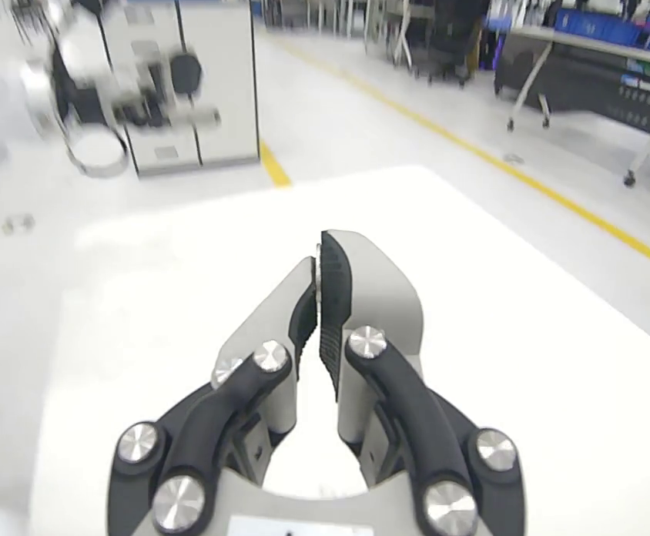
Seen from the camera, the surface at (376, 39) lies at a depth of 15.6 feet.
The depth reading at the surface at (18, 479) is 2.9 feet.
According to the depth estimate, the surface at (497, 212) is 6.3 feet from the camera.
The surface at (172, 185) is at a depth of 6.8 feet.
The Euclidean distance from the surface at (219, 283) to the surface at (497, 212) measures 6.0 feet.
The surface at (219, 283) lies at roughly 1.5 feet from the camera.
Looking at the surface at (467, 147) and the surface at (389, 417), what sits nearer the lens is the surface at (389, 417).
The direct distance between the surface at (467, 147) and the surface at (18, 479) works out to 9.4 feet.
